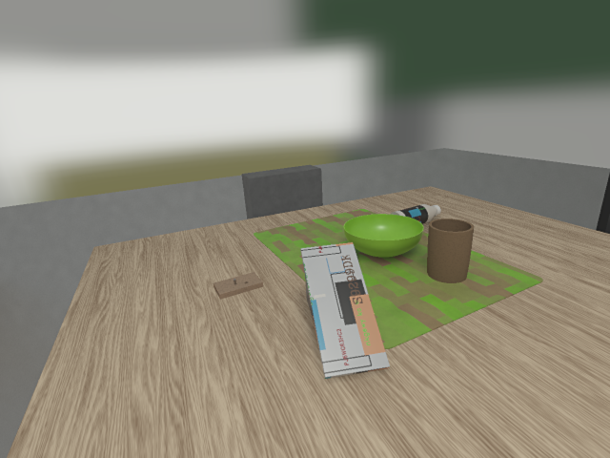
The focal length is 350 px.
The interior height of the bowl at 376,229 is 6 cm.
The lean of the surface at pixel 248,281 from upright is 89 deg.
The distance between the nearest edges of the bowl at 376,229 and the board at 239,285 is 21 cm.
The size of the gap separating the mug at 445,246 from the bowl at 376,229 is 2 cm.
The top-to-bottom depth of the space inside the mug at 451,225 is 10 cm.
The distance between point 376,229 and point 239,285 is 38 cm.
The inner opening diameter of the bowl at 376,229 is 18 cm.
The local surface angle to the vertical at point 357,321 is 57 deg.
